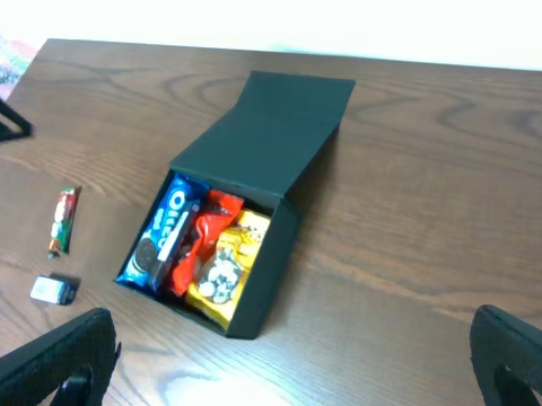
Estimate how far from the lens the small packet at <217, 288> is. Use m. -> 0.480
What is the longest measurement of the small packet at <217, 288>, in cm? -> 15.0
